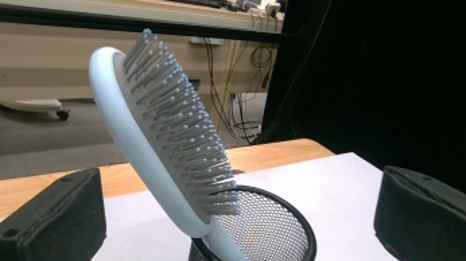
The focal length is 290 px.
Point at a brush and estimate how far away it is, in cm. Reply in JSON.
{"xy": [159, 125], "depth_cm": 13.3}
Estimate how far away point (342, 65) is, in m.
1.358
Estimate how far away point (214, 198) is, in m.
0.157
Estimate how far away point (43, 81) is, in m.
1.194
